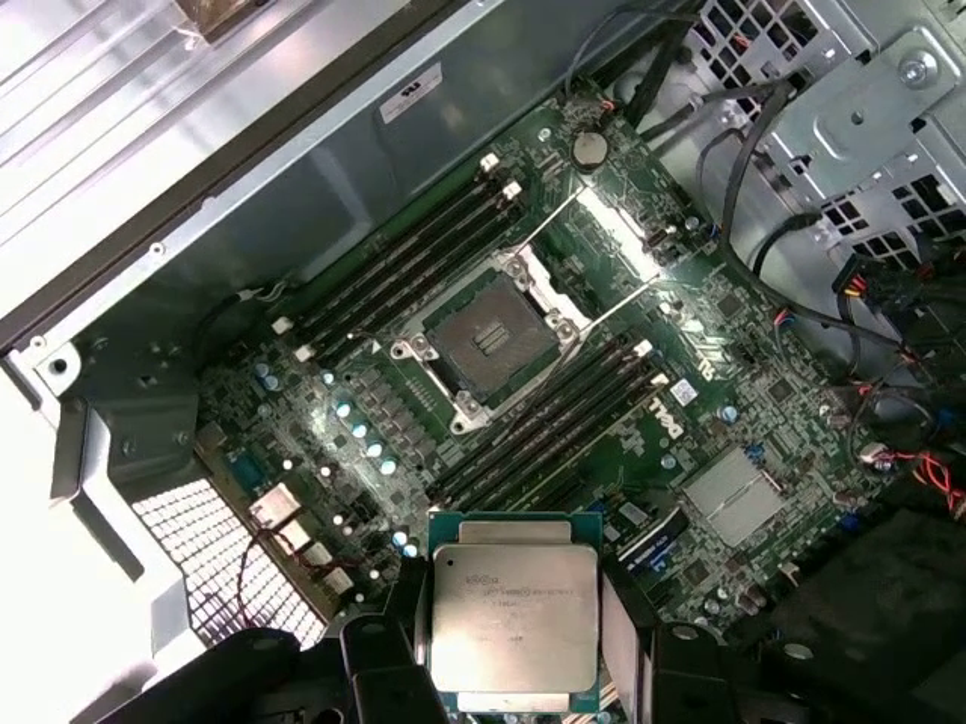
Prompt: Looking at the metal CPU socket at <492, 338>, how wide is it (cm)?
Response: That'd be about 5.7 centimetres.

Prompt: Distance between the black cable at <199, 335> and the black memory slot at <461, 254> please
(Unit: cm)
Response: About 14.6 centimetres, straight-line.

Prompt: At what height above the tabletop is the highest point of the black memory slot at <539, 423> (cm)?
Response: It reaches 2.0 centimetres.

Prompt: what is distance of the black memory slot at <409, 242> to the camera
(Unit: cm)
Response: About 34.7 centimetres.

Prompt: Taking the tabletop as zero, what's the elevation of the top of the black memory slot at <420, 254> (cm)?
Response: It reaches 1.9 centimetres.

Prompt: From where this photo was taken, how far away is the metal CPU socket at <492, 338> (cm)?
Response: It's roughly 34.5 centimetres from the lens.

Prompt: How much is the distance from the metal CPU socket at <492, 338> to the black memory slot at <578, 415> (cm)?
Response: The distance is about 6.6 centimetres.

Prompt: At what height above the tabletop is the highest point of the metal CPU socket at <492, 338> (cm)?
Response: Its top is 2.1 centimetres up.

